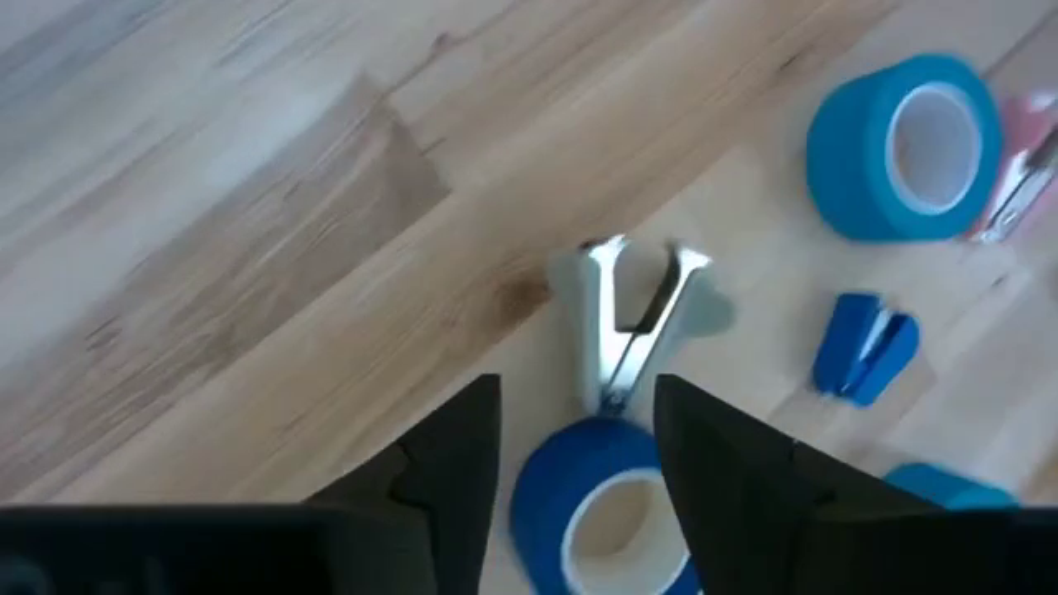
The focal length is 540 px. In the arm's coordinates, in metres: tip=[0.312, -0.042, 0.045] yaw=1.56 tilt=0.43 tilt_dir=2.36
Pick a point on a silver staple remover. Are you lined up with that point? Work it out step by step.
Silver staple remover: pixel (607, 349)
Going straight down, the gripper lands at: (507, 357)
Offset right in the image ≈ 0.026 m
Offset up in the image ≈ 0.003 m
Image right, in the arm's axes = (cos(yaw), sin(yaw)) = (cos(1.56), sin(1.56)) = (0.011, 1.000)
Image up, in the arm's axes = (-sin(yaw), cos(yaw)) = (-1.000, 0.011)
Move = offset right × image right + offset up × image up = 0.026 × (0.011, 1.000) + 0.003 × (-1.000, 0.011) = (-0.003, 0.026) m
New position = tip + move = (0.312, -0.042) + (-0.003, 0.026) = (0.309, -0.016) m
Distance to move = √((-0.003)² + 0.026²) = 0.026 m
Lined up (within 0.02 m)? 0.026 ≥ 0.02, so no
